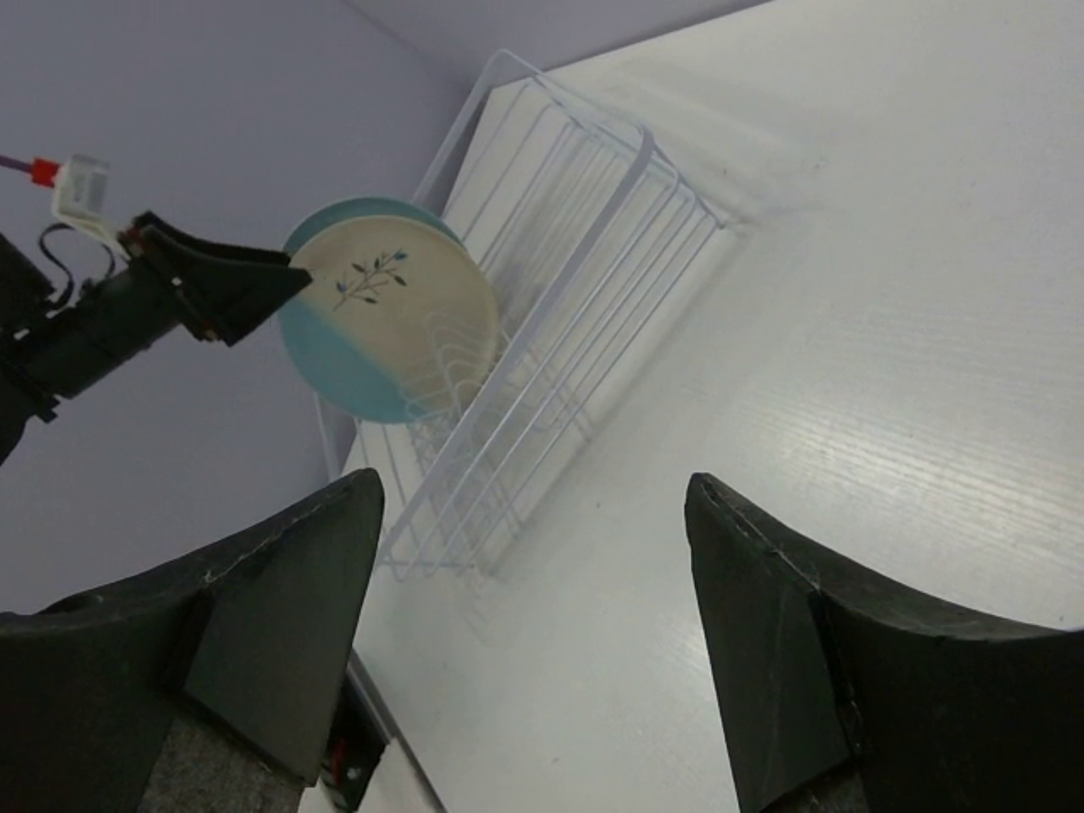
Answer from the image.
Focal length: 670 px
Measured across, the plate seen at column 393, row 331 comes to 21 cm.
